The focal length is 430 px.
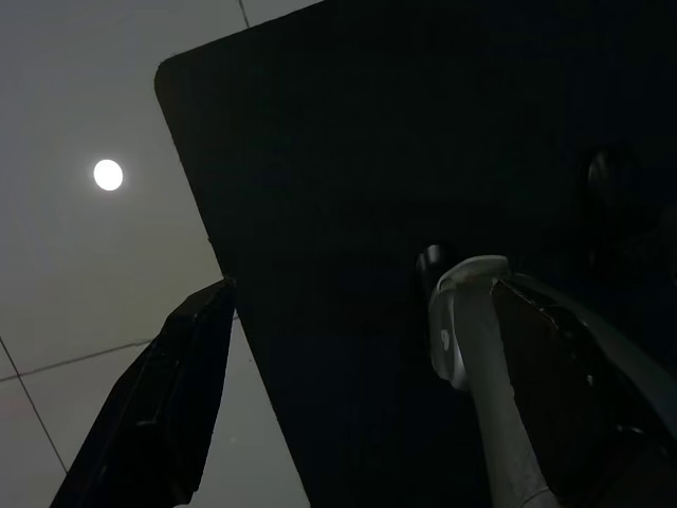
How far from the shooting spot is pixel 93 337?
2.253ft

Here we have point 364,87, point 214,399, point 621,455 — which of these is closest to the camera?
point 621,455

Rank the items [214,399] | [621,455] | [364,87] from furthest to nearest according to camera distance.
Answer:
[364,87], [214,399], [621,455]

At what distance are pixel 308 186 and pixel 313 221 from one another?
50 mm

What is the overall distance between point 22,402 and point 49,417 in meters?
0.05

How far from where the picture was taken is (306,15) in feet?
1.86

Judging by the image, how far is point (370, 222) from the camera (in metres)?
0.61

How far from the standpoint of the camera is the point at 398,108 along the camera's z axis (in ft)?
1.92

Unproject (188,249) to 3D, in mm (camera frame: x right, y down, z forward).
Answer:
(-227, -6, 633)

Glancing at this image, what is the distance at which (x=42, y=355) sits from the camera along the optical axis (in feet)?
2.29

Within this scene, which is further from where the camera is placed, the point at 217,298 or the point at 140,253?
the point at 140,253

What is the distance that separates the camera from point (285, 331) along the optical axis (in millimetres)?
643

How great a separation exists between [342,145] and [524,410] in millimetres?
534

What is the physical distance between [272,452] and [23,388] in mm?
420

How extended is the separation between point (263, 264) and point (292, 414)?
0.24m

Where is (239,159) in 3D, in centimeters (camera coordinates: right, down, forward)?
(-14.5, -13.1, 60.3)

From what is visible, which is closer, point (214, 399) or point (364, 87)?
point (214, 399)

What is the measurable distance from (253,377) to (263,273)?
16.4 centimetres

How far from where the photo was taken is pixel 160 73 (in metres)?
0.59

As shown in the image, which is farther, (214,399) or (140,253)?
(140,253)

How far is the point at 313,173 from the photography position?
60.1cm

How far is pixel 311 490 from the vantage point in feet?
2.23

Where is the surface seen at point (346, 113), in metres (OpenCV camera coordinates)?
(0.005, -0.190, 0.587)
